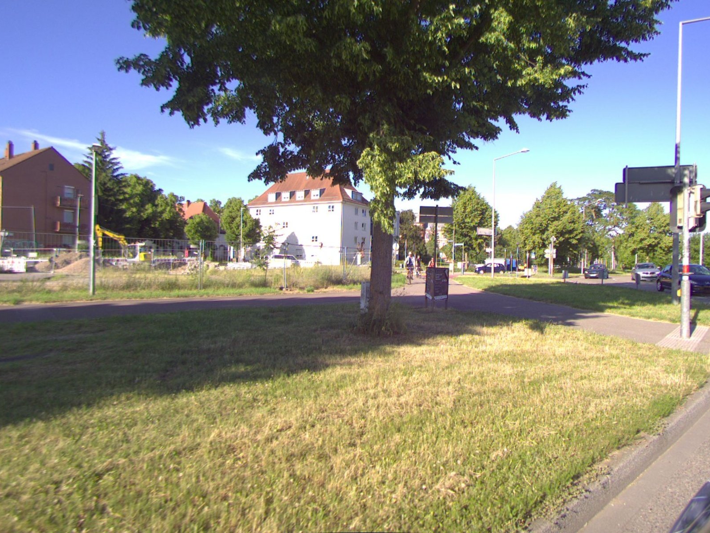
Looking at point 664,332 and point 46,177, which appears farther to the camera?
point 46,177

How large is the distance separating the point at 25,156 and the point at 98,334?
55578mm

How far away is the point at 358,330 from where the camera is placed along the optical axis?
7.93 metres

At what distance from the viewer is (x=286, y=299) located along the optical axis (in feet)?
47.1

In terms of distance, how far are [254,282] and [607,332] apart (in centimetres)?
1319

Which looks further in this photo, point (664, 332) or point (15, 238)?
point (15, 238)

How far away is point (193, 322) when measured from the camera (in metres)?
8.97

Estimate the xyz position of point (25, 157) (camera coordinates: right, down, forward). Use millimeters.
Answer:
(-36417, -11578, 49656)

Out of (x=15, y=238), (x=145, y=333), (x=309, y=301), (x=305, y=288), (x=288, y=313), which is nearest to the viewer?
(x=145, y=333)

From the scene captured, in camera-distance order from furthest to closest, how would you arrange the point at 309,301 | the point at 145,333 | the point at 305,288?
the point at 305,288
the point at 309,301
the point at 145,333

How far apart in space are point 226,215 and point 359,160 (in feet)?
241

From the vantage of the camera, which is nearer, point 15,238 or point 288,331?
point 288,331

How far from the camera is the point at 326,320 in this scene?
29.7 feet

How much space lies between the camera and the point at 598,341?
7.71 metres

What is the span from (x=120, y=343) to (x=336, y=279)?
46.6ft

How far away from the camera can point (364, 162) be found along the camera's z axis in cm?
528

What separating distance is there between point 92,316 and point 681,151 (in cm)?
1824

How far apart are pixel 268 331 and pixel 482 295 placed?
481 inches

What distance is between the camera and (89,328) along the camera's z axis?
28.2 ft

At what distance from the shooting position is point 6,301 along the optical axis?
11795mm

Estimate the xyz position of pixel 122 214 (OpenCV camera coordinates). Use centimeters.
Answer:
(-4064, -882, 7839)

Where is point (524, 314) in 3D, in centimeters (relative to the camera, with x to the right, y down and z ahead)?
(464, 127, 1195)

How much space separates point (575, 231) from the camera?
189ft
